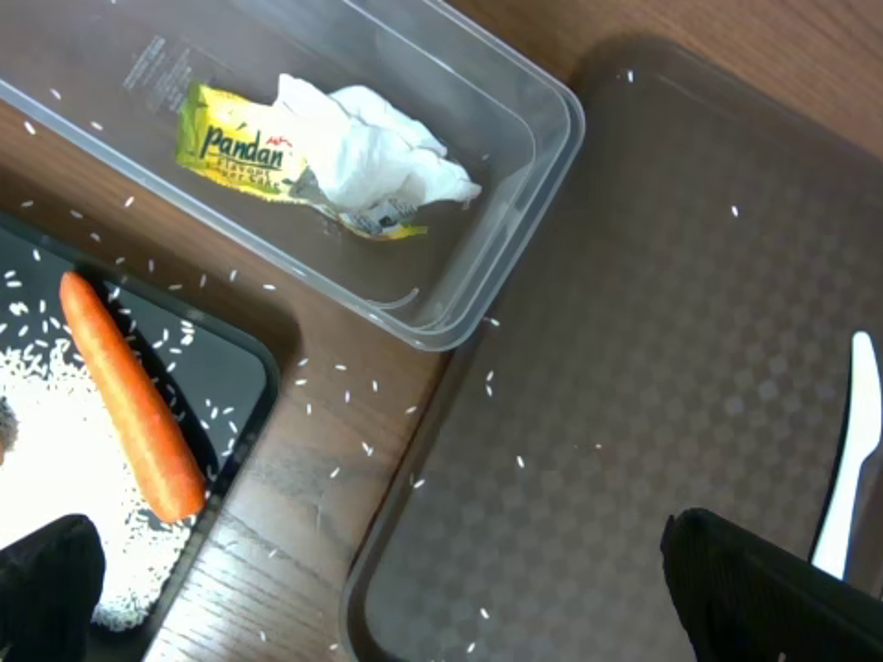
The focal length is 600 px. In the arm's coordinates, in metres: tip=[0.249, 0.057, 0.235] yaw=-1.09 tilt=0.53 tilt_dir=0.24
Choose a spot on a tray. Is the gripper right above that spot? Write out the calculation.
Tray: pixel (738, 245)
Where the gripper would land: (321, 414)
Error right in the picture ≈ 0.255 m
Error up in the picture ≈ 0.105 m
Picture right, in the arm's axes = (cos(yaw), sin(yaw)) = (cos(-1.09), sin(-1.09)) = (0.462, -0.887)
Picture up, in the arm's axes = (-sin(yaw), cos(yaw)) = (0.887, 0.462)
Move = error right · picture right + error up · picture up = 0.255 · (0.462, -0.887) + 0.105 · (0.887, 0.462) = (0.211, -0.178) m
Goal = tip + move = (0.249, 0.057) + (0.211, -0.178) = (0.460, -0.121) m
Length of the move = √(0.211² + (-0.178)²) = 0.276 m
Lined up (within 0.02 m)? 0.276 ≥ 0.02, so no
